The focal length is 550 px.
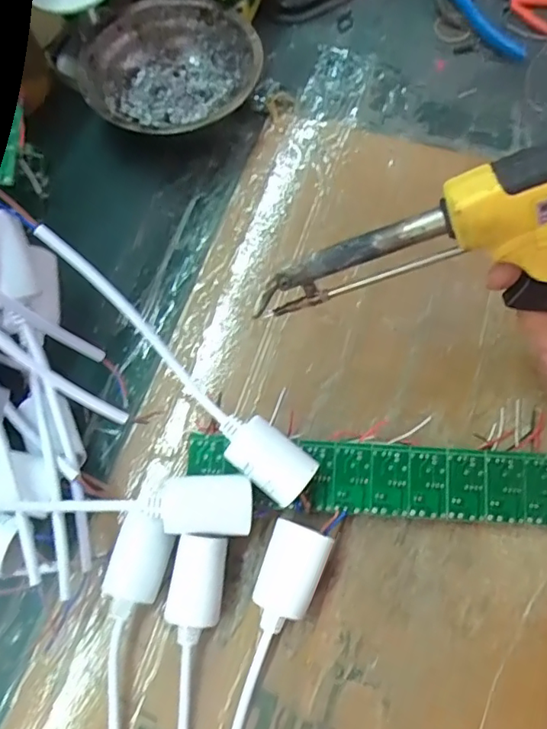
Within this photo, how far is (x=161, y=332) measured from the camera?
366mm

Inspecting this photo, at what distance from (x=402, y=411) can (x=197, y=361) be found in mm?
131

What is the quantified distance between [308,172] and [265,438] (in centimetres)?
20.8

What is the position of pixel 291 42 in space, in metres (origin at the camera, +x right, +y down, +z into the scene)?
(0.015, -0.257, 0.452)

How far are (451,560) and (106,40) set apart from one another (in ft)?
1.40

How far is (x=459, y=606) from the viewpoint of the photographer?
11.44 inches

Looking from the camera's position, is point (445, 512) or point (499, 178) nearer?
point (499, 178)

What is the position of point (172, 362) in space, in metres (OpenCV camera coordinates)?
(-0.054, -0.001, 0.295)

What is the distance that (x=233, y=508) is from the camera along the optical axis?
284 millimetres

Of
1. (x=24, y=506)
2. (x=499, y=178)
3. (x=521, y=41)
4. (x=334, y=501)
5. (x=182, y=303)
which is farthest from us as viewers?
(x=521, y=41)

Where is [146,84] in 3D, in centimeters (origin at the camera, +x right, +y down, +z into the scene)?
(-9.3, -20.4, 41.5)

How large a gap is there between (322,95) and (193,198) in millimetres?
131

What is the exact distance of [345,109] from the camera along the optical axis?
0.42 m

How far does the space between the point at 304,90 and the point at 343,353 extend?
224 mm

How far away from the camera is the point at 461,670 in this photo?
0.28 m

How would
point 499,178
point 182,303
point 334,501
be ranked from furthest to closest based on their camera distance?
point 182,303, point 334,501, point 499,178

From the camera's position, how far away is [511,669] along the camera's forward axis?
27.8 cm

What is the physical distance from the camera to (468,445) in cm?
31.6

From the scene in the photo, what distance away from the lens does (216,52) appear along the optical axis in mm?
438

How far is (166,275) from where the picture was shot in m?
0.38

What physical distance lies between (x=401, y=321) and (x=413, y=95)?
0.19 m

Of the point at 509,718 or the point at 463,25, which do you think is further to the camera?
the point at 463,25

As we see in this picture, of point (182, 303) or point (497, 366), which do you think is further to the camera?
point (182, 303)
